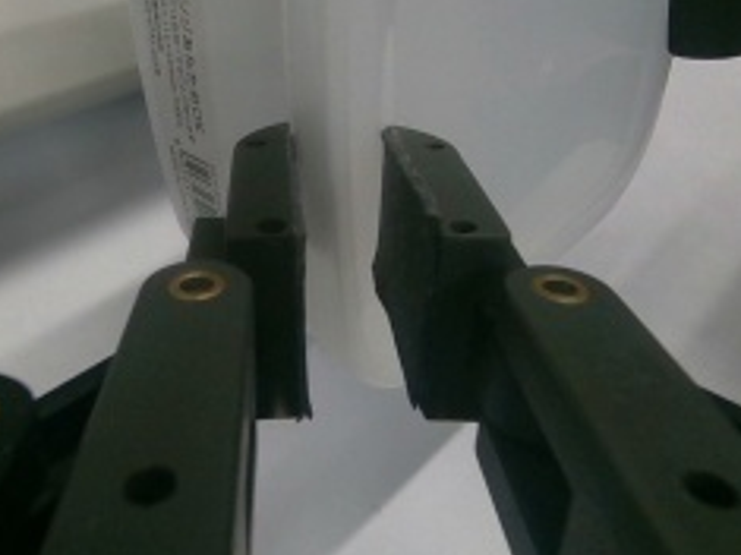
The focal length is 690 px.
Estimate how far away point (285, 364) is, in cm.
8.4
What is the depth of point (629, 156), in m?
0.189
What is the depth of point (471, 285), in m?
0.083
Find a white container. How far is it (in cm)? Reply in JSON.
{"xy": [449, 7], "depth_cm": 13.4}
